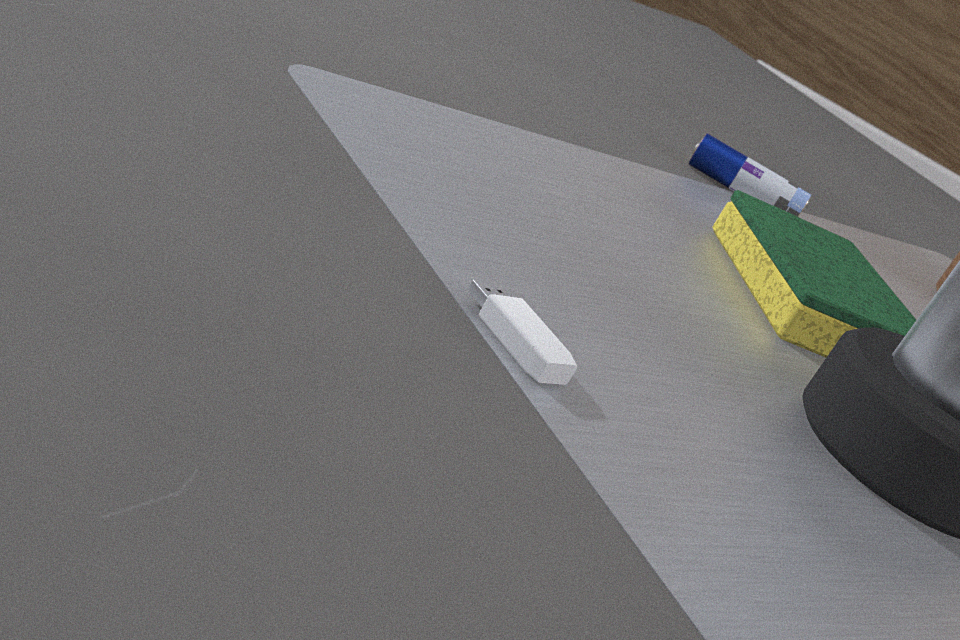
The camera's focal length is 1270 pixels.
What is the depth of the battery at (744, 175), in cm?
72.3
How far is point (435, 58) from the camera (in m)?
0.68
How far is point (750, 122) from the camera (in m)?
0.95
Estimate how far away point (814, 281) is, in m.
0.56
